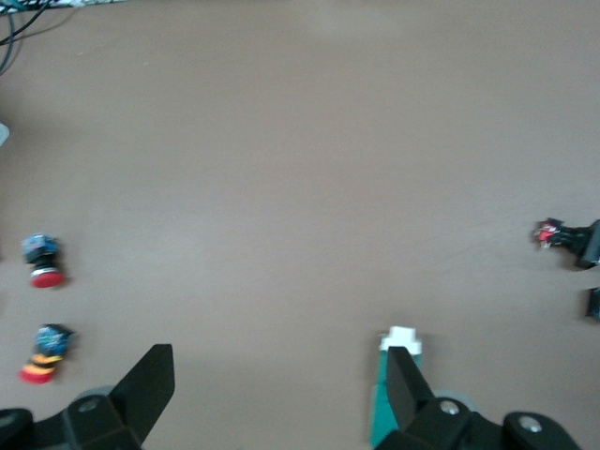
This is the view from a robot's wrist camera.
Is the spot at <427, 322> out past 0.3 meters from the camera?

Yes.

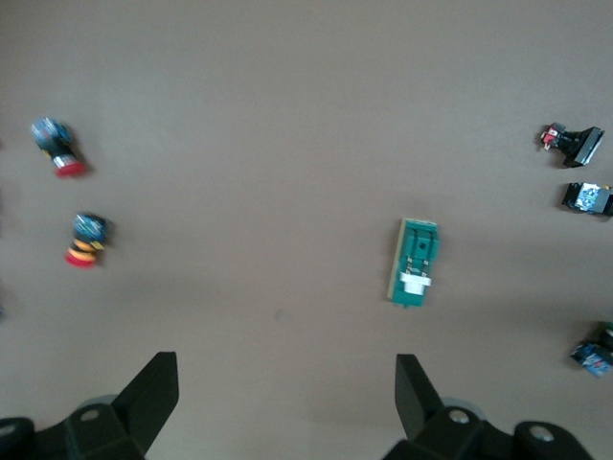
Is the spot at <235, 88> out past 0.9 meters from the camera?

No.

